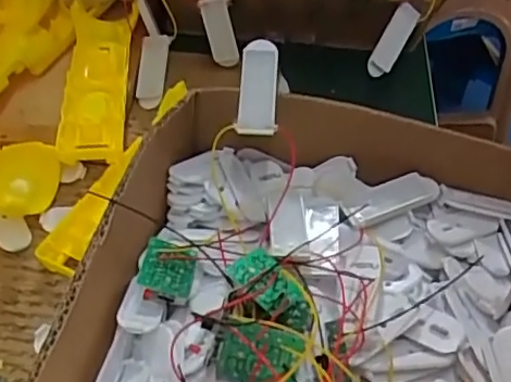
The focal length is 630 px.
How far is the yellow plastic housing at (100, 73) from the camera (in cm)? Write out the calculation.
Edges: (80, 3), (63, 161)
True size ≈ 11.6 cm
Size in pixels = √((80 - 63)² + (161 - 3)²) = 159 px
Distance = focal length · true size / size in pixels = 630 · 11.6 / 159 = 46.0 cm
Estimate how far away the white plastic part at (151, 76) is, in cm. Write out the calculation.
Edges: (157, 35), (146, 109)
True size ≈ 5.9 cm
Size in pixels = √((157 - 146)² + (109 - 35)²) = 75 px
Distance = focal length · true size / size in pixels = 630 · 5.9 / 75 = 49.6 cm
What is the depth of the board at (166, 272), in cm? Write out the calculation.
Edges: (140, 259), (194, 279)
True size ≈ 2.9 cm
Size in pixels = √((194 - 140)² + (279 - 259)²) = 58 px
Distance = focal length · true size / size in pixels = 630 · 2.9 / 58 = 31.5 cm
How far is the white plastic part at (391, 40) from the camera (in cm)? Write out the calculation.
Edges: (412, 5), (372, 77)
True size ≈ 6.3 cm
Size in pixels = √((412 - 372)² + (77 - 5)²) = 82 px
Distance = focal length · true size / size in pixels = 630 · 6.3 / 82 = 48.4 cm
